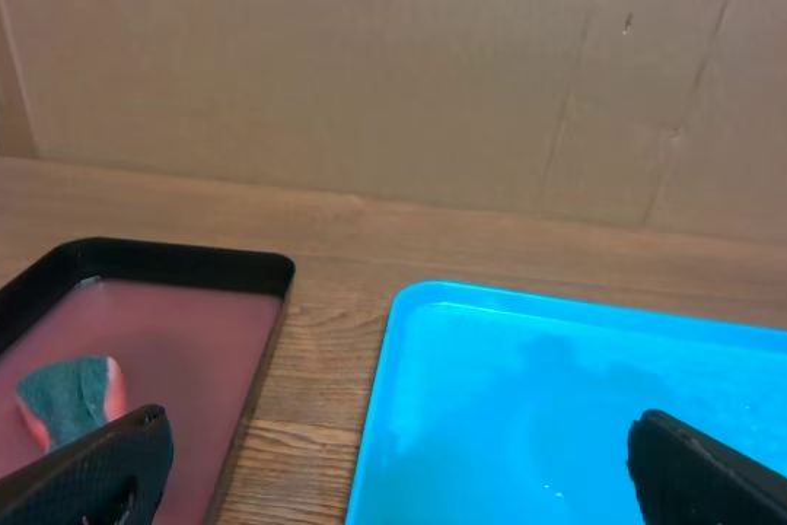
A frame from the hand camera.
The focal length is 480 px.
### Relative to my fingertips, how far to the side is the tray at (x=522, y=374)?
right 3.5 inches

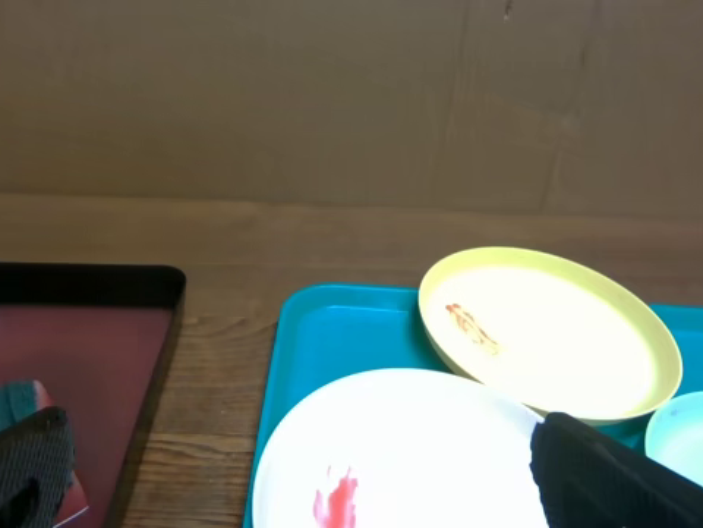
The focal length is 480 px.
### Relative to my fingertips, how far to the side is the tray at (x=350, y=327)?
right 1.5 inches

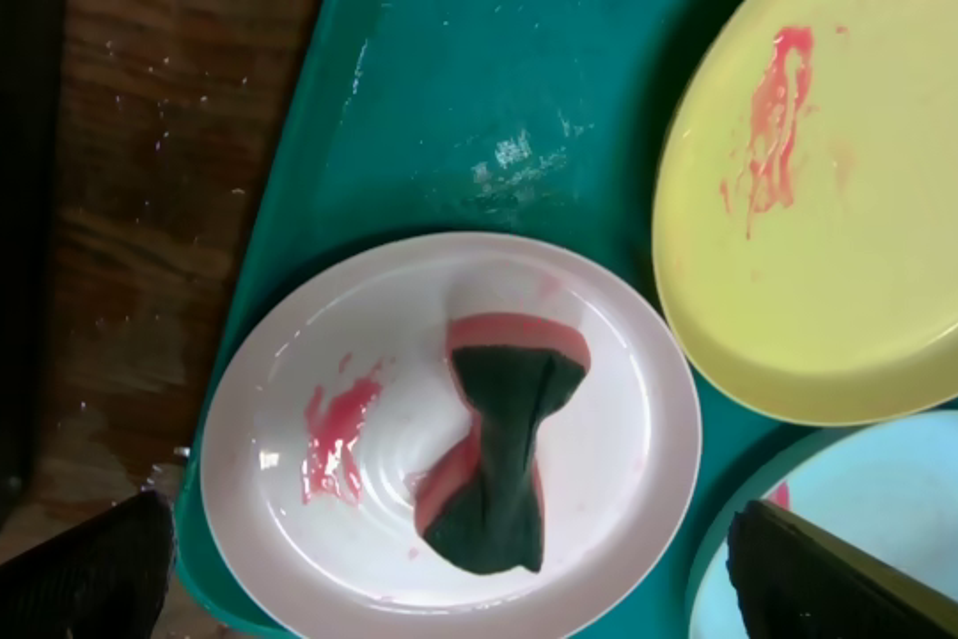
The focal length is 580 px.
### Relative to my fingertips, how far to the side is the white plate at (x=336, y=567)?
left 1.9 inches

